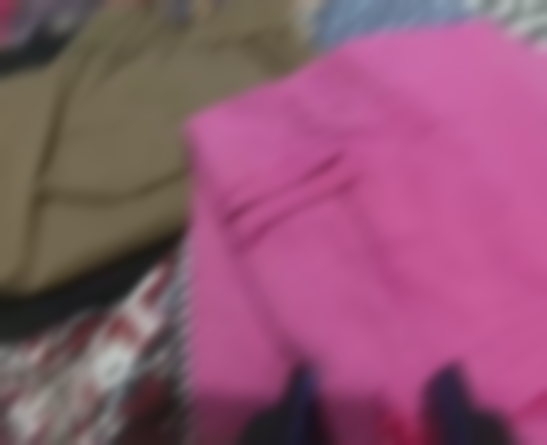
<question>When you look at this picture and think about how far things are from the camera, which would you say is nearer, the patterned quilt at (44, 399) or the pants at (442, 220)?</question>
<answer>pants</answer>
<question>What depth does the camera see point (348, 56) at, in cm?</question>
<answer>17.4</answer>
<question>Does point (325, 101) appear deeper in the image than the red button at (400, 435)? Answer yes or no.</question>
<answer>Yes.</answer>
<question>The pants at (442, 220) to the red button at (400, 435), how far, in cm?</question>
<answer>7.6</answer>
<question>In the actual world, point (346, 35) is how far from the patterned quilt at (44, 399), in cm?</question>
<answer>28.8</answer>
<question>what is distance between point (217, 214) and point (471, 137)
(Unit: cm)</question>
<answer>10.5</answer>
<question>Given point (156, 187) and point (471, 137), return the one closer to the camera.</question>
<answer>point (471, 137)</answer>
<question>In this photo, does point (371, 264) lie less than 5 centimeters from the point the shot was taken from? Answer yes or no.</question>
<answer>No.</answer>
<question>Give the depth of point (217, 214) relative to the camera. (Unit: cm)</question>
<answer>15.4</answer>
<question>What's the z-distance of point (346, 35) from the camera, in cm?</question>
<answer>25.7</answer>
